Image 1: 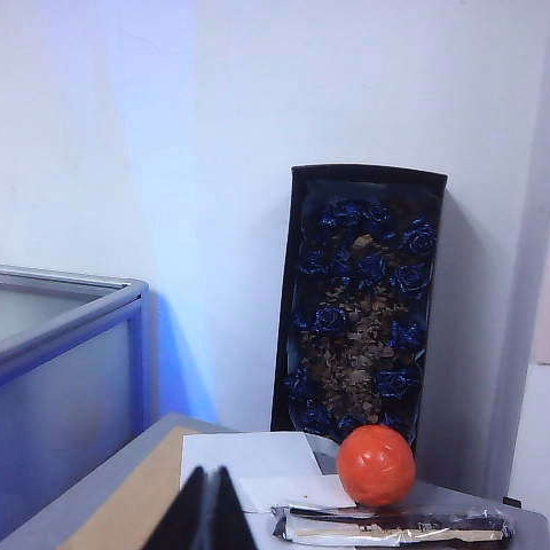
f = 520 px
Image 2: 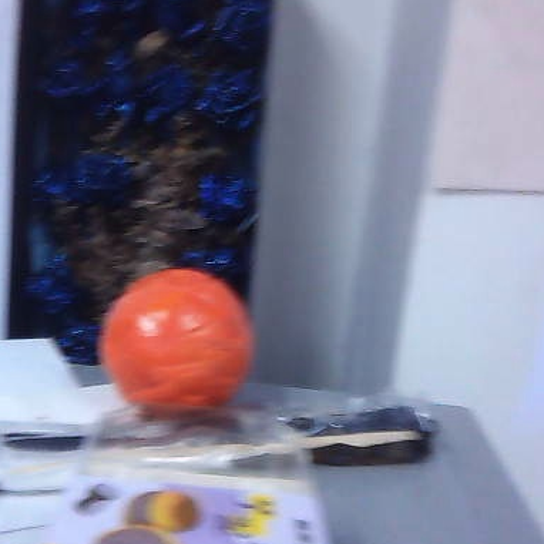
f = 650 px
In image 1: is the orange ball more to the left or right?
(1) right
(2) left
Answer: 1
